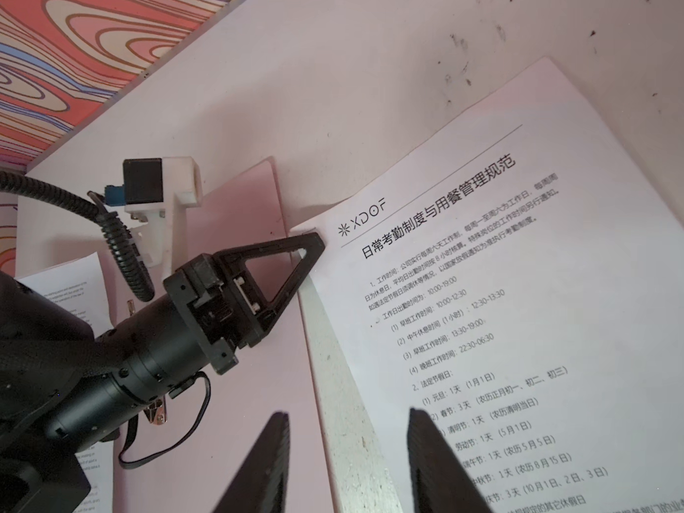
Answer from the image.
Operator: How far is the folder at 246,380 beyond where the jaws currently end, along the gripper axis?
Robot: 15.9 cm
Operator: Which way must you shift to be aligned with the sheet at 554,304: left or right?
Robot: right
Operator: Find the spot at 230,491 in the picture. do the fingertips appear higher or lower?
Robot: higher
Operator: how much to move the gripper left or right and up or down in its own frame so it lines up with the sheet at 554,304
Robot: 12.4 cm right, 3.0 cm down
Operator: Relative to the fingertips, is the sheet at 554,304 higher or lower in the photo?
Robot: higher
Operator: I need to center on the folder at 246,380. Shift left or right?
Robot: left
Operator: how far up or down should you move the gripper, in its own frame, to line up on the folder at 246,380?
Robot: 15.8 cm down
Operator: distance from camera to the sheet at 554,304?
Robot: 19.3 cm
